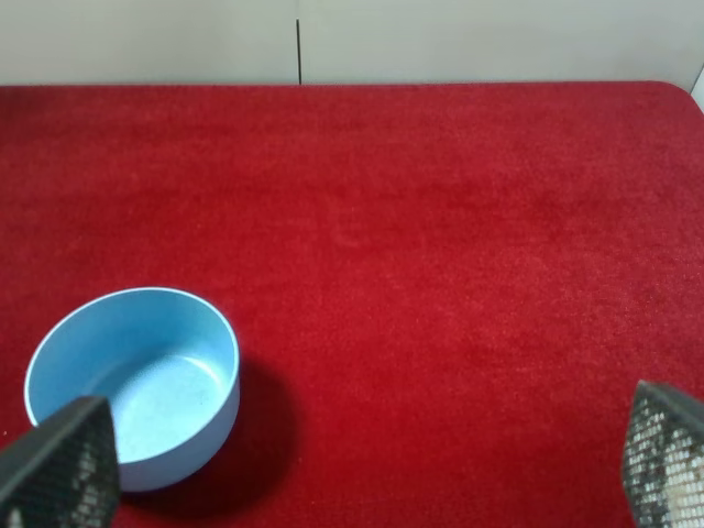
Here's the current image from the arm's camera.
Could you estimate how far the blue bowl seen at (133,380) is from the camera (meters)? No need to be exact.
0.42 m
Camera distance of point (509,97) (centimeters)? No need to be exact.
66 cm
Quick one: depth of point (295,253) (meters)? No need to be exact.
0.51 m
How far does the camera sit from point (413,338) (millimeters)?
457 mm
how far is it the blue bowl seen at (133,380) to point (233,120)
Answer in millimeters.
287 mm
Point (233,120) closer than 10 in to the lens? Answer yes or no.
no
